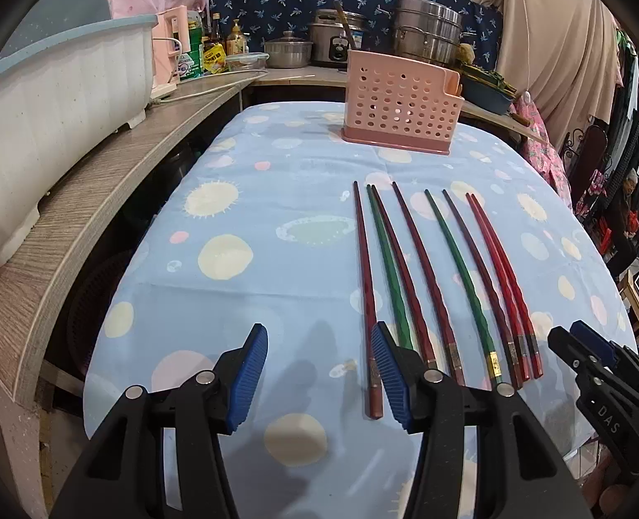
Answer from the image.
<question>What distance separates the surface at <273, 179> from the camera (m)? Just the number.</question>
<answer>0.281</answer>
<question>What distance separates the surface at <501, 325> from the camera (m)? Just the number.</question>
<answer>0.167</answer>
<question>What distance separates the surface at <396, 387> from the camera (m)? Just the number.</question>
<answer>0.078</answer>
